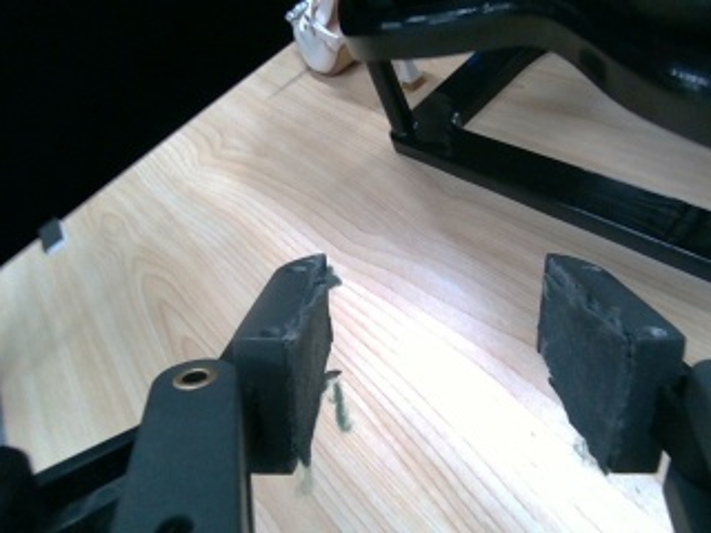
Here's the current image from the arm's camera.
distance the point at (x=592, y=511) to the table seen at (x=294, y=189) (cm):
28
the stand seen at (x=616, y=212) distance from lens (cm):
23
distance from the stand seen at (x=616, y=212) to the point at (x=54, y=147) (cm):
63
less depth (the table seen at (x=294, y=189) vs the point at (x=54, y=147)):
table seen at (x=294, y=189)
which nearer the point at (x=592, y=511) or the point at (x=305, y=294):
point at (x=305, y=294)
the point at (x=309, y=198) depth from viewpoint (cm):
35
